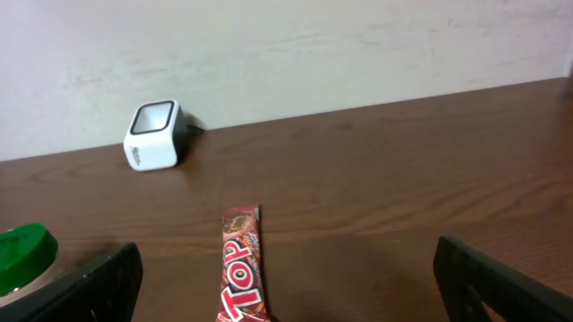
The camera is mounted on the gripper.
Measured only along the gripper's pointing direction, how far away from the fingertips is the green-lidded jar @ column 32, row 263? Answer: about 11.2 cm
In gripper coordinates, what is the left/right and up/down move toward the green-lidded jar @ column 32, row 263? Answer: left by 21.4 cm and down by 11.0 cm
